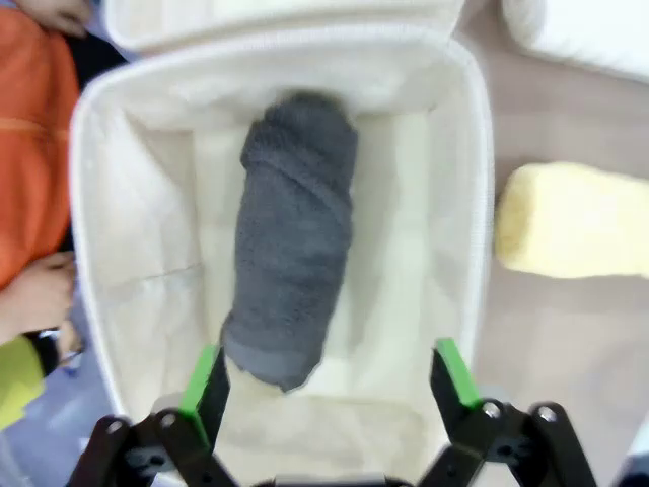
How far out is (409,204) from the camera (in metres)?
0.28

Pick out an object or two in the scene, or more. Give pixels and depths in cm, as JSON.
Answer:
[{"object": "dark grey towel", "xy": [295, 233], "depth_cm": 23.3}]

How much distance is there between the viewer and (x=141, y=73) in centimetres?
16.1

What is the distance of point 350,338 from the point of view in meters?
0.32

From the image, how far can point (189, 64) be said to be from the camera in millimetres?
160

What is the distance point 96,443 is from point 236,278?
18.6cm

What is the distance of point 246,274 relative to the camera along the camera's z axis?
0.823ft

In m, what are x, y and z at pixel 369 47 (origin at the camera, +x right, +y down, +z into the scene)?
(0.021, -0.092, 0.150)

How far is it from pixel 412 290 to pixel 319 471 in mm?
163

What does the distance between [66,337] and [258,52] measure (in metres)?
1.74

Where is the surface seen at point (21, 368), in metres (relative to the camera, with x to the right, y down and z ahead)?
(-1.181, 0.465, 1.028)

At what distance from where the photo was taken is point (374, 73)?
0.598 ft

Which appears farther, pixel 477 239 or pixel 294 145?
pixel 294 145

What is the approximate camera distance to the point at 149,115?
0.22m

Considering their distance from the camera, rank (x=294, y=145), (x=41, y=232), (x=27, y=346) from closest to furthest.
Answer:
(x=294, y=145)
(x=41, y=232)
(x=27, y=346)

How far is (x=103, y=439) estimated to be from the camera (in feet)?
0.26

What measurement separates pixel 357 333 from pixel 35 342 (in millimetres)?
1516
